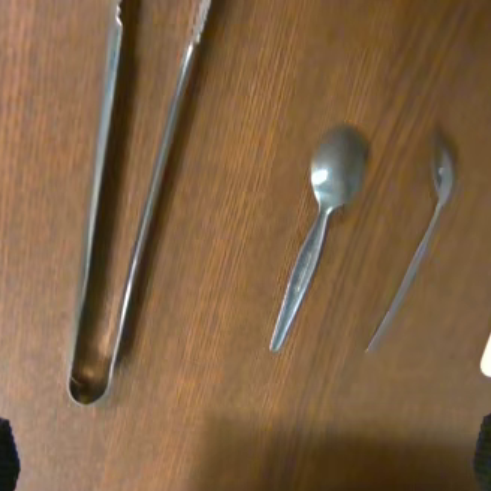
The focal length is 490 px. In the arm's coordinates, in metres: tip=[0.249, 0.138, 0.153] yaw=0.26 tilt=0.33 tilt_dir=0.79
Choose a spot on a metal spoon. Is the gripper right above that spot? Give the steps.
Metal spoon: pixel (340, 157)
Where the gripper would land: (155, 246)
Error right in the picture ~ 0.102 m
Error up in the picture ~ 0.043 m
Picture right, in the arm's axes = (cos(yaw), sin(yaw)) = (cos(0.26), sin(0.26)) = (0.966, 0.257)
Picture up, in the arm's axes = (-sin(yaw), cos(yaw)) = (-0.257, 0.966)
Move = error right * picture right + error up * picture up = 0.102 * (0.966, 0.257) + 0.043 * (-0.257, 0.966) = (0.087, 0.068) m
Target = tip + move = (0.249, 0.138) + (0.087, 0.068) = (0.336, 0.206) m
Distance to move = sqrt(0.087**2 + 0.068**2) = 0.110 m
Lined up (within 0.02 m)? 0.110 >= 0.02, so no
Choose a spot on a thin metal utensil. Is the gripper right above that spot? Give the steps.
Thin metal utensil: pixel (443, 165)
Where the gripper would land: (155, 246)
Error right in the picture ~ 0.167 m
Error up in the picture ~ 0.038 m
Picture right, in the arm's axes = (cos(yaw), sin(yaw)) = (cos(0.26), sin(0.26)) = (0.966, 0.257)
Picture up, in the arm's axes = (-sin(yaw), cos(yaw)) = (-0.257, 0.966)
Move = error right * picture right + error up * picture up = 0.167 * (0.966, 0.257) + 0.038 * (-0.257, 0.966) = (0.152, 0.080) m
Target = tip + move = (0.249, 0.138) + (0.152, 0.080) = (0.401, 0.218) m
Distance to move = sqrt(0.152**2 + 0.080**2) = 0.172 m
Lined up (within 0.02 m)? 0.172 >= 0.02, so no
